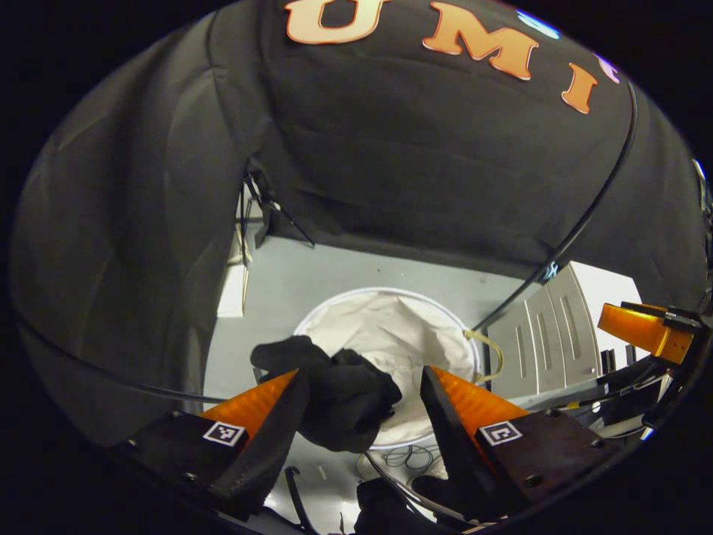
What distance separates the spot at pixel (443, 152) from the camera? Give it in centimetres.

72.0 cm

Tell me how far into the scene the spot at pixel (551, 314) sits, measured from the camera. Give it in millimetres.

548 mm

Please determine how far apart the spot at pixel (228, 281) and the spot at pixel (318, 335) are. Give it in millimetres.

783 mm

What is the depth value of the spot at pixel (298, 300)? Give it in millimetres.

1069 mm

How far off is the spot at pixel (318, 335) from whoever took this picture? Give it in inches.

20.7 in

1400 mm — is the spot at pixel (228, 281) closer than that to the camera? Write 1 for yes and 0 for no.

1

